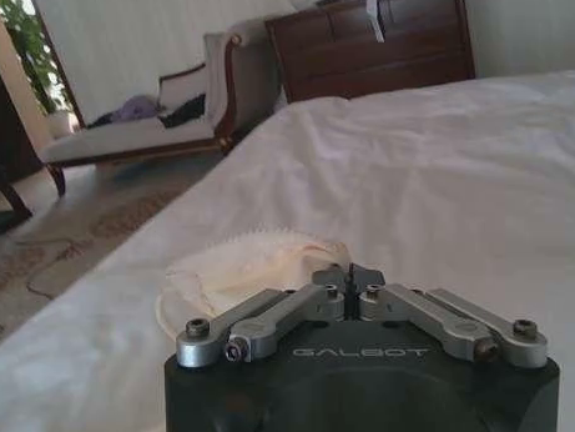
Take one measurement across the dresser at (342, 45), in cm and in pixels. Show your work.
Real size ~ 113.3 cm
Edges: (276, 56), (466, 27)
Size in the image = sqrt((466 - 276)**2 + (56 - 27)**2) = 192 px
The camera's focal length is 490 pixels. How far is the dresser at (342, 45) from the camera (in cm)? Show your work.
Depth = focal length * real size / size in the image = 490 * 113.3 / 192 = 289.2 cm
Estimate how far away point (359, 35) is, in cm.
285.0
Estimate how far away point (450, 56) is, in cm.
275.3
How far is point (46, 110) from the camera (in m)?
5.409
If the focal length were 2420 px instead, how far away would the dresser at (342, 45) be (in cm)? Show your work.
Depth = focal length * real size / size in the image = 2420 * 113.3 / 192 = 1428.1 cm
